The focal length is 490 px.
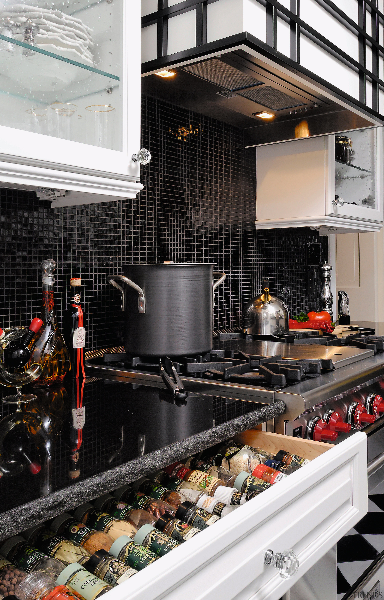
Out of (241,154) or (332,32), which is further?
(241,154)

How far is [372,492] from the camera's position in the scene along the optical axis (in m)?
1.42

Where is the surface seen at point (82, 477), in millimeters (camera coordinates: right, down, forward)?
(-156, 252, 690)

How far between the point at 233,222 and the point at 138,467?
1617mm

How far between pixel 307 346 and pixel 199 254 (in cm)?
58

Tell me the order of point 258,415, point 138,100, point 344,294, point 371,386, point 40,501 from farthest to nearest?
1. point 344,294
2. point 371,386
3. point 138,100
4. point 258,415
5. point 40,501

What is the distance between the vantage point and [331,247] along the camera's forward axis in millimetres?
3107

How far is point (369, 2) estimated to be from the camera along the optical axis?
2.00 metres

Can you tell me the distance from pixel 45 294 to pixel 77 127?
0.42 m

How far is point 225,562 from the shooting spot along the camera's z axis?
62 centimetres

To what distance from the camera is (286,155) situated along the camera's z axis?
7.52 ft

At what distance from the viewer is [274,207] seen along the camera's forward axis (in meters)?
2.33

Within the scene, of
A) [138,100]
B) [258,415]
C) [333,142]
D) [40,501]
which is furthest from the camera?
[333,142]

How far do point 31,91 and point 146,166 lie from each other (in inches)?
30.3

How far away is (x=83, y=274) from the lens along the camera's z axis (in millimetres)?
1524

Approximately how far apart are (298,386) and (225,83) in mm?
1048

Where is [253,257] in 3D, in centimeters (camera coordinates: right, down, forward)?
(30, -21, 236)

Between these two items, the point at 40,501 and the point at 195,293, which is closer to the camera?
the point at 40,501

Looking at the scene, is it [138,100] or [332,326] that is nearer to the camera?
[138,100]

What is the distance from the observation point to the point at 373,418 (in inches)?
55.9

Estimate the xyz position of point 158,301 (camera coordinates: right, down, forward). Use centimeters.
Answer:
(-9, 0, 133)

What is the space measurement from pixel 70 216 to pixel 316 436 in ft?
3.09

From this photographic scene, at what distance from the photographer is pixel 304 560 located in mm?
789
